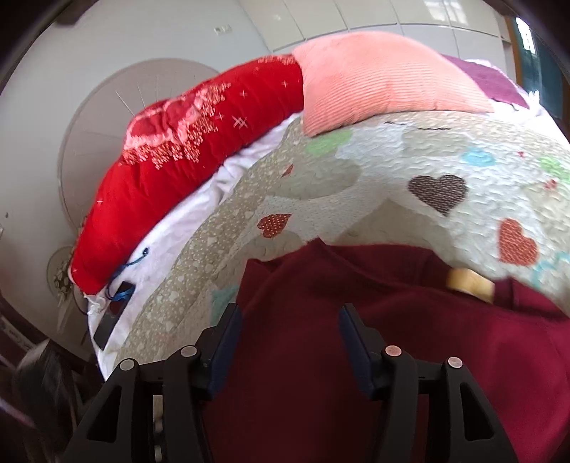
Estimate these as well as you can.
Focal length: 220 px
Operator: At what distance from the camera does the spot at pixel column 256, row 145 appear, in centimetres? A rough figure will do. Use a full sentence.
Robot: The distance from the camera to the spot at pixel column 256, row 145 is 50 centimetres.
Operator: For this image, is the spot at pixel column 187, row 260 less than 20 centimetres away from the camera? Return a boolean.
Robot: False
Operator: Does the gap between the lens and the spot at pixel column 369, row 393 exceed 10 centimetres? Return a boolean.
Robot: False
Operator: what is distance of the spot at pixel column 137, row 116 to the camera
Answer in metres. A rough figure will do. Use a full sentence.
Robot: The estimated depth of the spot at pixel column 137, row 116 from the camera is 0.43 metres.
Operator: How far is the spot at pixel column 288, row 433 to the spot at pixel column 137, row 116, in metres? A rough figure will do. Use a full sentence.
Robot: The Euclidean distance from the spot at pixel column 288, row 433 to the spot at pixel column 137, row 116 measures 0.75 metres.
